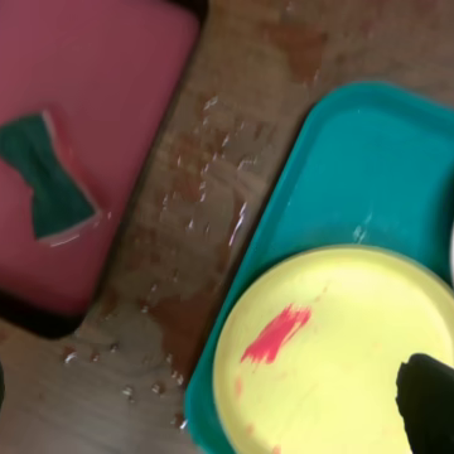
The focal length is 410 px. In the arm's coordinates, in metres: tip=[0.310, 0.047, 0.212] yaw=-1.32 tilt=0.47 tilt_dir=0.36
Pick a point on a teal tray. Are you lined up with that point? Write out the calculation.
Teal tray: pixel (390, 155)
Going straight down, the gripper lands at: (215, 274)
Error right in the picture ≈ 0.128 m
Error up in the picture ≈ 0.089 m
Picture right, in the arm's axes = (cos(yaw), sin(yaw)) = (cos(-1.32), sin(-1.32)) = (0.248, -0.969)
Picture up, in the arm's axes = (-sin(yaw), cos(yaw)) = (0.969, 0.248)
Move = error right × picture right + error up × picture up = 0.128 × (0.248, -0.969) + 0.089 × (0.969, 0.248) = (0.118, -0.102) m
New position = tip + move = (0.310, 0.047) + (0.118, -0.102) = (0.428, -0.055) m
Distance to move = √(0.118² + (-0.102)²) = 0.156 m
Lined up (within 0.02 m)? 0.156 ≥ 0.02, so no
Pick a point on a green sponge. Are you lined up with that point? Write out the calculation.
Green sponge: pixel (22, 140)
Going straight down, the gripper lands at: (215, 274)
Error right in the picture ≈ -0.137 m
Error up in the picture ≈ 0.096 m
Picture right, in the arm's axes = (cos(yaw), sin(yaw)) = (cos(-1.32), sin(-1.32)) = (0.248, -0.969)
Picture up, in the arm's axes = (-sin(yaw), cos(yaw)) = (0.969, 0.248)
Move = error right × picture right + error up × picture up = -0.137 × (0.248, -0.969) + 0.096 × (0.969, 0.248) = (0.059, 0.157) m
New position = tip + move = (0.310, 0.047) + (0.059, 0.157) = (0.369, 0.204) m
Distance to move = √(0.059² + 0.157²) = 0.168 m
Lined up (within 0.02 m)? 0.168 ≥ 0.02, so no
